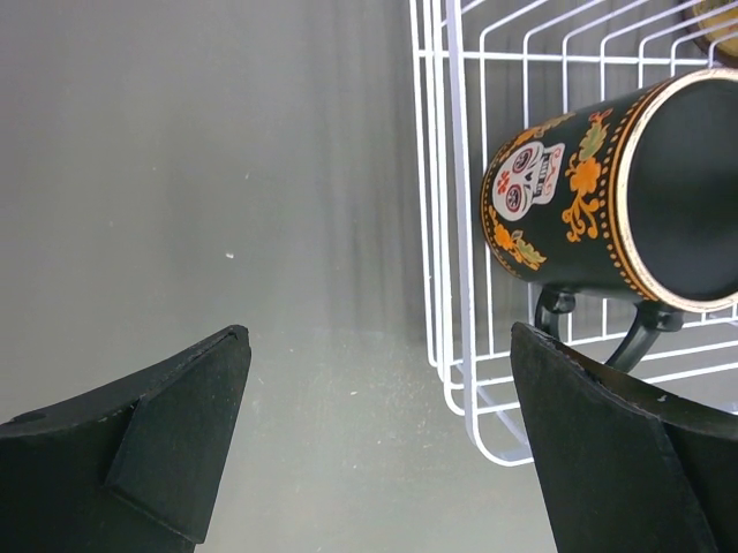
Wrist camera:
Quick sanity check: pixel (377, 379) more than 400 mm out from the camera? No
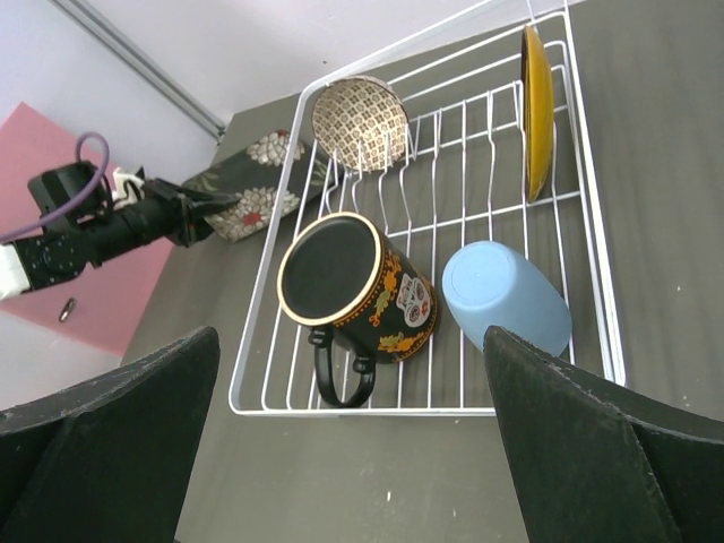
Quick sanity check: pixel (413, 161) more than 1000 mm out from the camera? No
